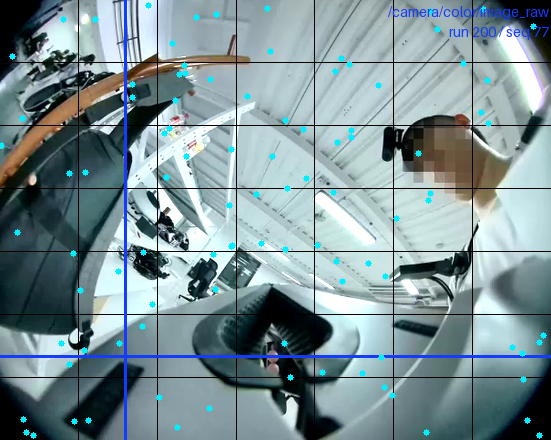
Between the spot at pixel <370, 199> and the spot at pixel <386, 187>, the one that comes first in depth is the spot at pixel <386, 187>.
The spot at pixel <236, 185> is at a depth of 3.21 metres.
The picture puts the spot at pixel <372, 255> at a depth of 2.69 metres.
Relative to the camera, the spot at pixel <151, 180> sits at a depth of 2.91 metres.
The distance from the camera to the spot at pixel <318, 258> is 4.21 metres.
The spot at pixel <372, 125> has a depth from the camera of 1.07 metres.
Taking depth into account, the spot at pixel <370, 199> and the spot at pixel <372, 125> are 1.00 metres apart.
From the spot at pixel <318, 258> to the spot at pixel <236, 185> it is 3.27 metres.
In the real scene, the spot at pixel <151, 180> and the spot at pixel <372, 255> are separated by 5.91 metres, point to point.
